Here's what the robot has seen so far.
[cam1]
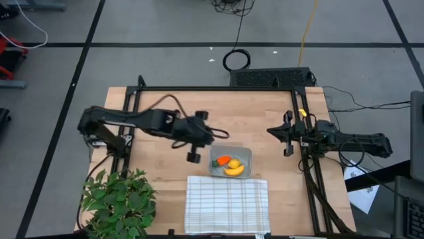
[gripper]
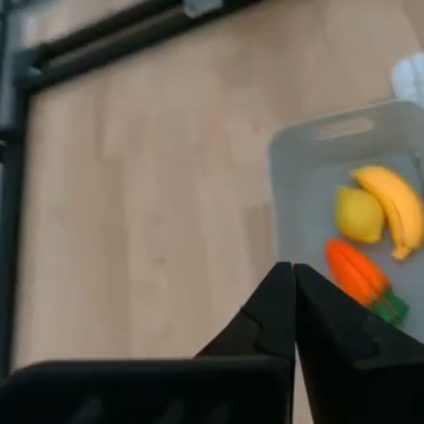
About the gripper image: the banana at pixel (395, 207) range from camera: 32.2 centimetres
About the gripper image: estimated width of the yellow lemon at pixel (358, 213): 4.1 centimetres
